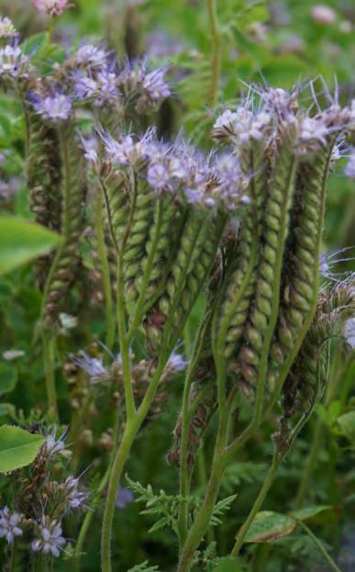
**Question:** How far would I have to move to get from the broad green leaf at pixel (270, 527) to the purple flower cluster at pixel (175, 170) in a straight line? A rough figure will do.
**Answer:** roughly 15 cm

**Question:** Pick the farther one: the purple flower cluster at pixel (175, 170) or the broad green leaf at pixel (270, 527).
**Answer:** the broad green leaf

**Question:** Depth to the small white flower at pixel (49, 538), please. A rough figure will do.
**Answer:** roughly 45 cm

